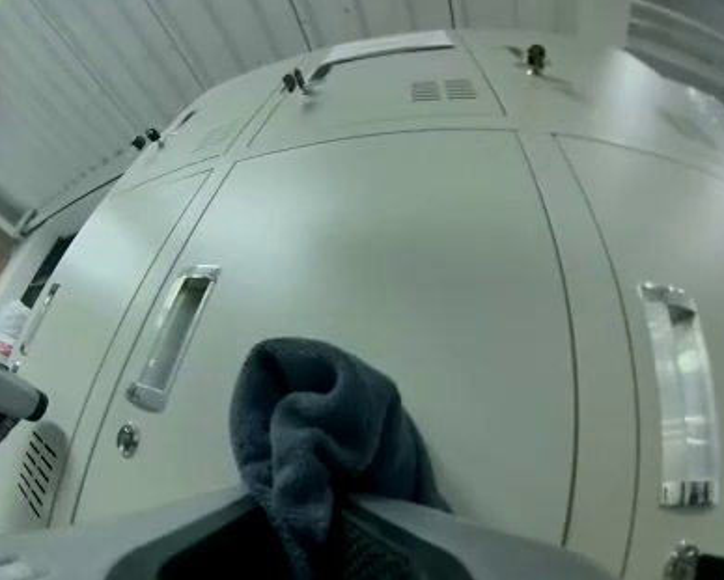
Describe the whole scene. A wide-angle view looks up at a bank of pale grey-green lockers with recessed handles, locks and some vents. In the foreground, a gripper holds a crumpled dark blue-grey cloth. A ribbed, light-coloured ceiling is visible above the lockers.
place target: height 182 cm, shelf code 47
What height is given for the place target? The height given is 182 cm.
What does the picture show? A gripper holds a bunched-up dark blue-grey cloth in front of pale metal lockers.
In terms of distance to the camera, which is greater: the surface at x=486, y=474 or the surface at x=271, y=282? The surface at x=271, y=282.
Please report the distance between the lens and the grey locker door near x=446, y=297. 0.14 meters.
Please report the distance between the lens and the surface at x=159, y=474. 0.10 meters.
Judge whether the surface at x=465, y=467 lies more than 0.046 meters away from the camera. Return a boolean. True
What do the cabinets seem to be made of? Painted metal
